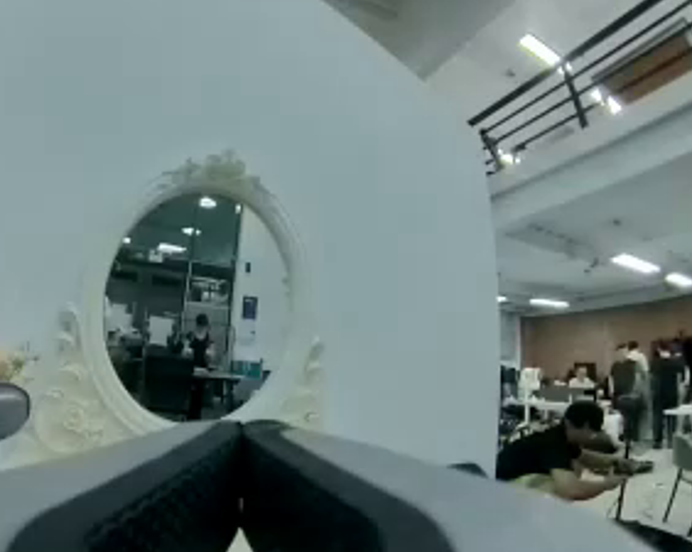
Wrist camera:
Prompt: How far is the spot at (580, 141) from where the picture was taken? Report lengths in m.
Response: Approx. 2.785m.

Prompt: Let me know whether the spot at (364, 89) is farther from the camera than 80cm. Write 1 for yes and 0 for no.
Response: 1

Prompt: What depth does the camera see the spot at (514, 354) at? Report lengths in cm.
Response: Approx. 758.6cm.

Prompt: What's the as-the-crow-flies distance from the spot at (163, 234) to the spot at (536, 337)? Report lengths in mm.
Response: Approx. 7766mm.

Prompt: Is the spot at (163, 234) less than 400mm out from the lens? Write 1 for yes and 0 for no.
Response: 0

